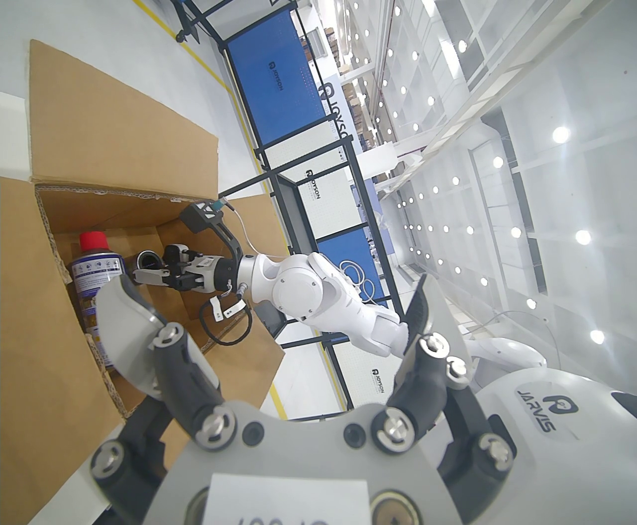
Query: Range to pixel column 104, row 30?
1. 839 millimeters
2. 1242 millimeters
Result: 2. 1242 millimeters
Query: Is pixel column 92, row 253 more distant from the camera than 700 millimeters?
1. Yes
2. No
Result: 2. No
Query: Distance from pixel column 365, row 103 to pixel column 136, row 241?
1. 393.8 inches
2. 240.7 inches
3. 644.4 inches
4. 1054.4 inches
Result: 2. 240.7 inches
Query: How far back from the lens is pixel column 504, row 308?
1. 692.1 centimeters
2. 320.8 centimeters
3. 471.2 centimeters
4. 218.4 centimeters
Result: 3. 471.2 centimeters
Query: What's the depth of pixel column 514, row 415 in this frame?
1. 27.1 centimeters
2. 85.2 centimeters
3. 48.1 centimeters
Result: 1. 27.1 centimeters
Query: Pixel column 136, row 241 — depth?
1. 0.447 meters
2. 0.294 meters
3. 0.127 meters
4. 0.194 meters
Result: 1. 0.447 meters
